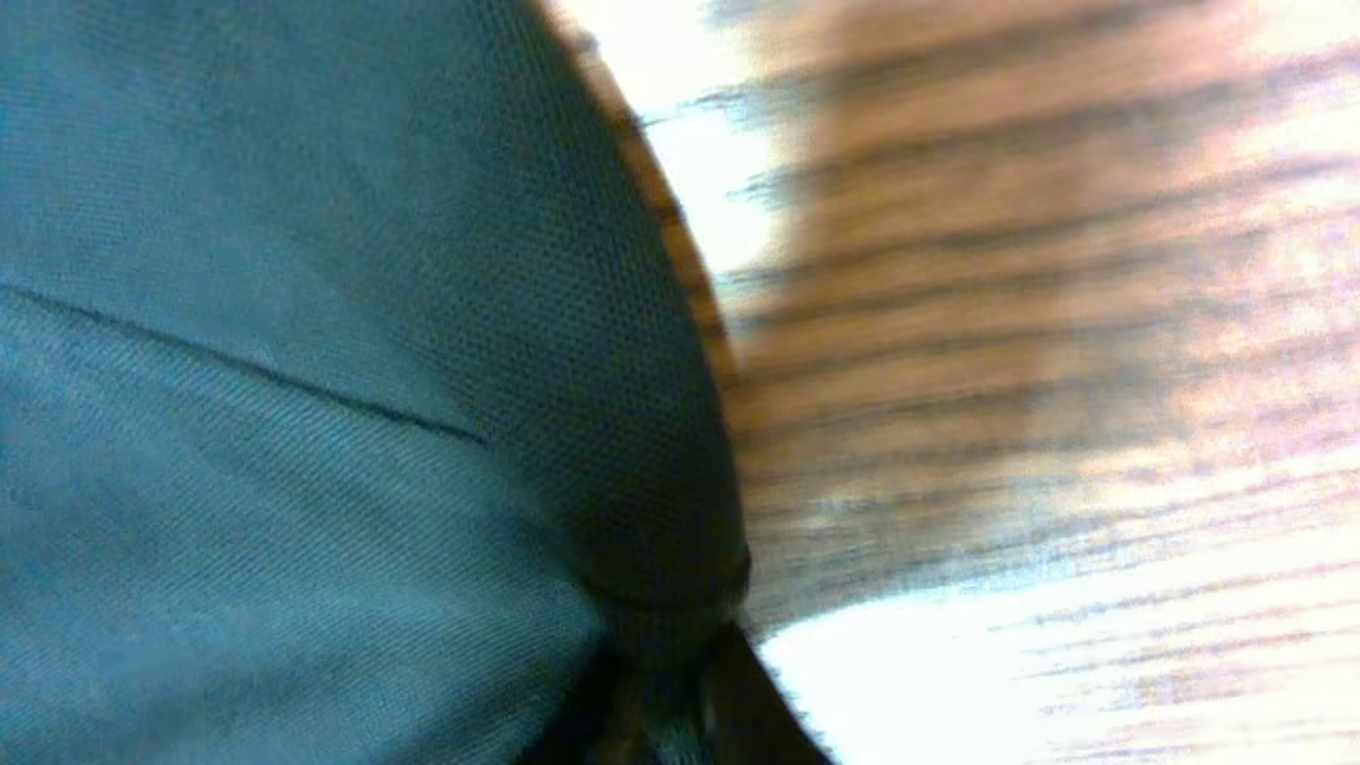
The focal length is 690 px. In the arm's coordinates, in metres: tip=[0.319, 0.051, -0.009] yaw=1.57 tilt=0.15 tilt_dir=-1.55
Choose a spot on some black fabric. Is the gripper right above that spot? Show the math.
Black fabric: at (370, 487)
Going straight down, the gripper lands at: (675, 616)
Gap right in the picture ≈ -0.043 m
Gap up in the picture ≈ 0.018 m
Picture right, in the arm's axes = (cos(yaw), sin(yaw)) = (cos(1.57), sin(1.57)) = (0.001, 1.000)
Picture up, in the arm's axes = (-sin(yaw), cos(yaw)) = (-1.000, 0.001)
Move = gap right · picture right + gap up · picture up = -0.043 · (0.001, 1.000) + 0.018 · (-1.000, 0.001) = (-0.018, -0.043) m
New position = tip + move = (0.319, 0.051) + (-0.018, -0.043) = (0.301, 0.008) m
Length of the move = √((-0.018)² + (-0.043)²) = 0.047 m
Lined up (within 0.02 m)? 0.047 ≥ 0.02, so no
